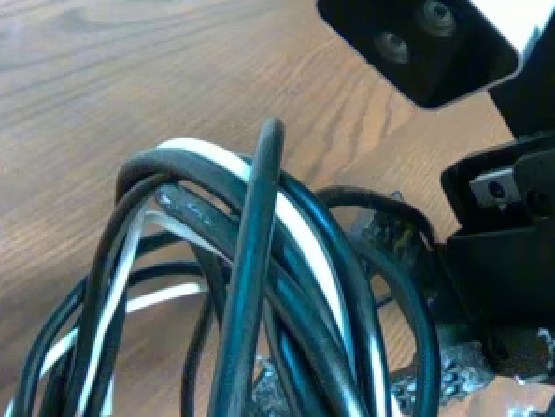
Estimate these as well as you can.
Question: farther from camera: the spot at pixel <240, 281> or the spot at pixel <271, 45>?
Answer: The spot at pixel <271, 45>.

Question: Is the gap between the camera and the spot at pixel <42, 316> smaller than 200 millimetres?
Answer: Nope.

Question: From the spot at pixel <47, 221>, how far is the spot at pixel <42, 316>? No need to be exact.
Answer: Roughly 73 millimetres.

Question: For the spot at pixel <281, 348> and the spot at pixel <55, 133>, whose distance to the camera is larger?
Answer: The spot at pixel <55, 133>.

